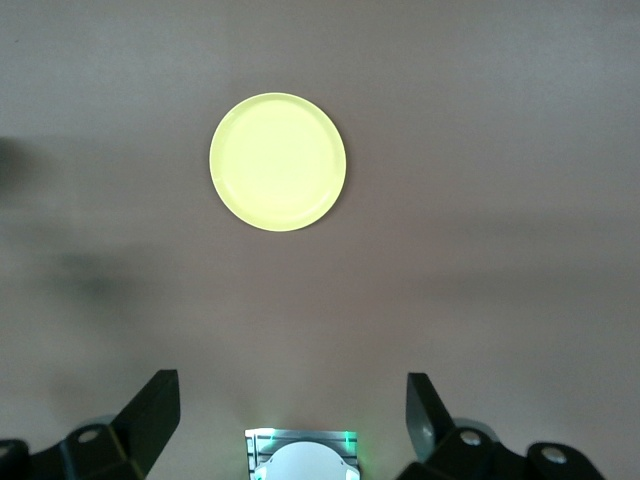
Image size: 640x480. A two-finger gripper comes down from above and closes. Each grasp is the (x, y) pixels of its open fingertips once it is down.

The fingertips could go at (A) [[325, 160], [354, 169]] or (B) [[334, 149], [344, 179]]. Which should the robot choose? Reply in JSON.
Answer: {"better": "A", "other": "too_narrow"}

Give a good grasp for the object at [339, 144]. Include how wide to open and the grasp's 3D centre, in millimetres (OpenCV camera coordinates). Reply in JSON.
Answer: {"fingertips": [[317, 191], [338, 205]], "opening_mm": 36, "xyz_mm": [8, -60, 547]}

